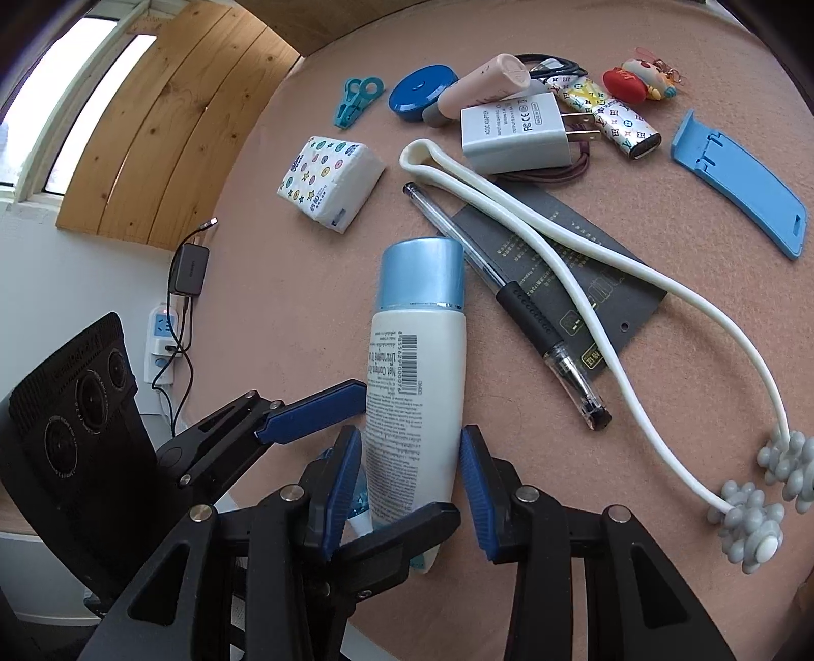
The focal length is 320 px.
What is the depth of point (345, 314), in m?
0.178
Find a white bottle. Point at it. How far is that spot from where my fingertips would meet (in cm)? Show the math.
Where the fingertips would meet: pixel (411, 439), depth ≈ 12.9 cm
White bottle: pixel (415, 387), depth ≈ 11.5 cm
Ahead = object depth - fingertip depth = 11.5 - 12.9 = -1.4 cm
Right of the fingertips ≈ 0.1 cm
Down from the fingertips ≈ -2.4 cm
Distance = √(ahead² + right² + down²) = √((-1.4)² + 0.1² + (-2.4)²) = 2.8 cm
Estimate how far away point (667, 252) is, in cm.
8.7
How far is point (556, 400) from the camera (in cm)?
11.1
